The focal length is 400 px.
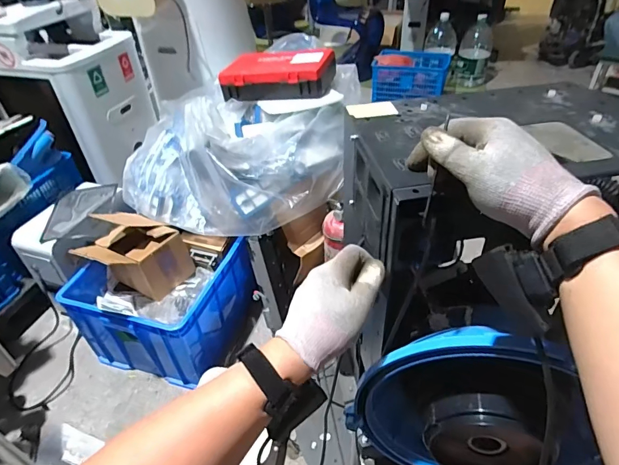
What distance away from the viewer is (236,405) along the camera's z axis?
0.37m

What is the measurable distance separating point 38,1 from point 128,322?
1.41 m

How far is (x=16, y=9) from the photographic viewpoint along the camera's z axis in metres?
1.59

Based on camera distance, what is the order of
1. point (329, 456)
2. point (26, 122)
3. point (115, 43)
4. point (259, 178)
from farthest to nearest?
point (115, 43) > point (26, 122) > point (259, 178) > point (329, 456)

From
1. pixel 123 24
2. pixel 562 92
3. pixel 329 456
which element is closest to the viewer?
pixel 562 92

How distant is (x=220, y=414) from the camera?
14.13 inches

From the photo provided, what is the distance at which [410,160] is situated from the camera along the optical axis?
1.264 ft

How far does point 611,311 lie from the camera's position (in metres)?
0.25

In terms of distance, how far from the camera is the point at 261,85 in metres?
1.36

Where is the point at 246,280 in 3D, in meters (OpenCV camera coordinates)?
(-0.216, 0.165, 1.368)

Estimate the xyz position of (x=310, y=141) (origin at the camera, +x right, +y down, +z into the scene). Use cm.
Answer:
(0.3, -28.4, 125.2)

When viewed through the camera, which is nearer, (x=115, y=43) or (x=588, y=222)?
(x=588, y=222)

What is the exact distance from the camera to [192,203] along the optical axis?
1.29m

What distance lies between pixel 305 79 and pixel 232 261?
62.2cm

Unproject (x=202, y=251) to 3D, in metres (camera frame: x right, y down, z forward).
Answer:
(-0.343, 0.061, 1.283)

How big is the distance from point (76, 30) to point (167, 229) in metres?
1.23

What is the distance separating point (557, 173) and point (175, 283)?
1.11 metres

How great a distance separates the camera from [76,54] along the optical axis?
1.66m

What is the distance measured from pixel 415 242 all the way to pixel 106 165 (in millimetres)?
1723

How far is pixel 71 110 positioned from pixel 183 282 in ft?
3.20

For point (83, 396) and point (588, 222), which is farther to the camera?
point (83, 396)

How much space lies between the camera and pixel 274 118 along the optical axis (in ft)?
4.44

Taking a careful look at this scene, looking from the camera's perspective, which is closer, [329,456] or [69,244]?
[329,456]
